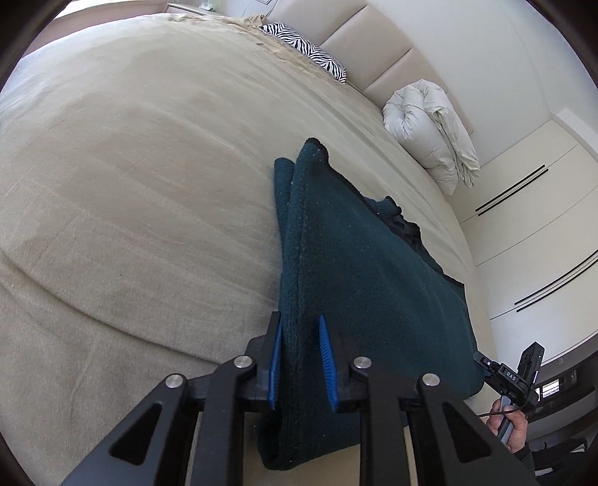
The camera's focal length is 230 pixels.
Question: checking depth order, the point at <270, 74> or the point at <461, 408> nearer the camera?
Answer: point at <461, 408>

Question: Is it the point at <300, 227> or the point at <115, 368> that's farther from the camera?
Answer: point at <300, 227>

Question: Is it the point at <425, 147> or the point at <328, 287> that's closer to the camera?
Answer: point at <328, 287>

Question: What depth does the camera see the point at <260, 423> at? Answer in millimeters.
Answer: 91

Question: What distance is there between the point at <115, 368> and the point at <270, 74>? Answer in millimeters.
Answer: 500

